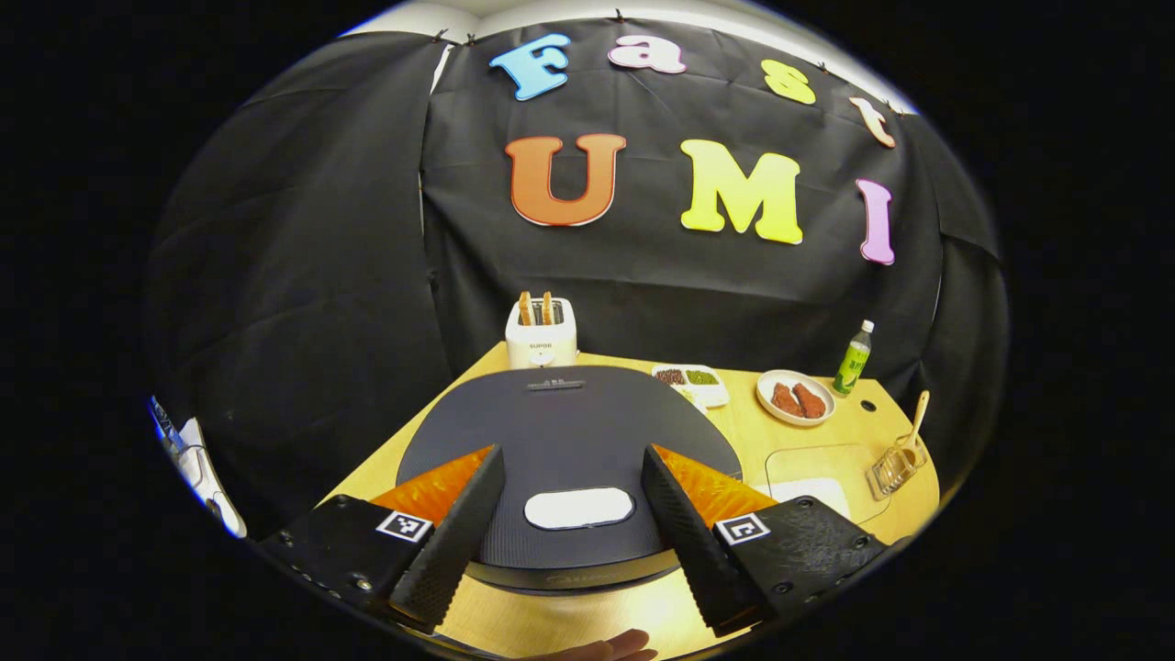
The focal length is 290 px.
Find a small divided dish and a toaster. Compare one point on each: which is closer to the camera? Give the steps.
Small divided dish: pixel (693, 379), depth ≈ 58.2 cm
Toaster: pixel (541, 332), depth ≈ 45.4 cm
Compare the depths: 45.4 < 58.2
Answer: toaster
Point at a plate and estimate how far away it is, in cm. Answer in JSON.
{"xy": [795, 397], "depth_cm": 49.8}
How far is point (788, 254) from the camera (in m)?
0.60
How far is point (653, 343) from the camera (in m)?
0.78
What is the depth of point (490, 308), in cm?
80.9
